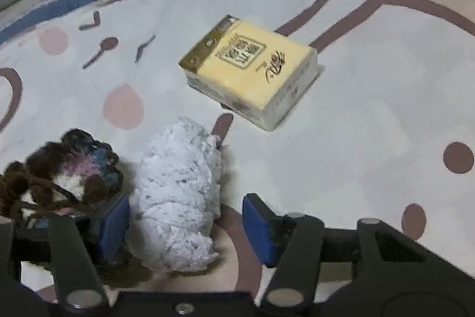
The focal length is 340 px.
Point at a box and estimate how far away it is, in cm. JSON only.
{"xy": [255, 71], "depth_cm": 19.0}
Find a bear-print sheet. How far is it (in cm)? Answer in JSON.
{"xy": [419, 127], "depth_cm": 15.4}
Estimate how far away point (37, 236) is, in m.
0.088
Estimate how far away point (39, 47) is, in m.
0.314
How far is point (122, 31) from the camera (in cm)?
29.0
